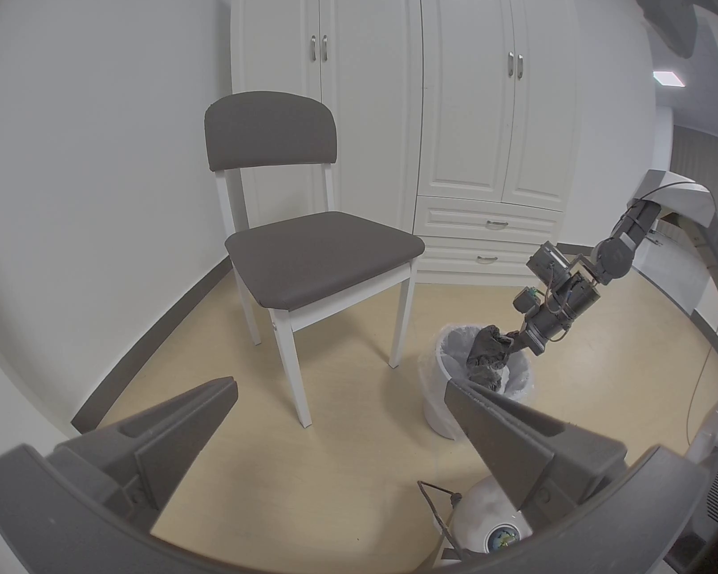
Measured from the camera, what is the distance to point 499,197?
0.904m

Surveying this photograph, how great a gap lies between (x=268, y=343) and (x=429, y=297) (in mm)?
735

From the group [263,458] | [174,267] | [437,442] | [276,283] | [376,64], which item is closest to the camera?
[276,283]

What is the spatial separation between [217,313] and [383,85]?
1180 millimetres

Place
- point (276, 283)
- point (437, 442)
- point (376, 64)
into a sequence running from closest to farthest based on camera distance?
point (276, 283) < point (437, 442) < point (376, 64)

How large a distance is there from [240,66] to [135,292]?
1.004 m

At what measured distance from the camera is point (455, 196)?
919mm

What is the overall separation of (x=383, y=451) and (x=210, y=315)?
34.00 inches

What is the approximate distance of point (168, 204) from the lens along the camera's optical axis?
710 mm

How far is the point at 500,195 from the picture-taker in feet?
2.947

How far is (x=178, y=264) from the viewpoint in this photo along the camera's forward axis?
2.683ft

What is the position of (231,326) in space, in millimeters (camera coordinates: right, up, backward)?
(-520, -171, -858)

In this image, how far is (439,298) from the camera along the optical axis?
3.546 feet

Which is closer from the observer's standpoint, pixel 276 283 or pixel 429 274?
pixel 276 283

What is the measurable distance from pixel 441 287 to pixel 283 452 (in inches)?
38.74

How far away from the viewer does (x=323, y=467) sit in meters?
0.475

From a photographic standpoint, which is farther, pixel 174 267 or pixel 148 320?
pixel 174 267

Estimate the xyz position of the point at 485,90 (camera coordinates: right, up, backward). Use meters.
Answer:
(0.527, 0.766, -0.668)

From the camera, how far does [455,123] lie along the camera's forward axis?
759mm

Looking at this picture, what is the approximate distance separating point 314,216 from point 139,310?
2.402 feet

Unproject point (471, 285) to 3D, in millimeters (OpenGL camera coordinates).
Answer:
(596, 0, -1169)

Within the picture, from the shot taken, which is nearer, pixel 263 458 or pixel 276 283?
pixel 276 283

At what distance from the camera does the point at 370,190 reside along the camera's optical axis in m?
0.934
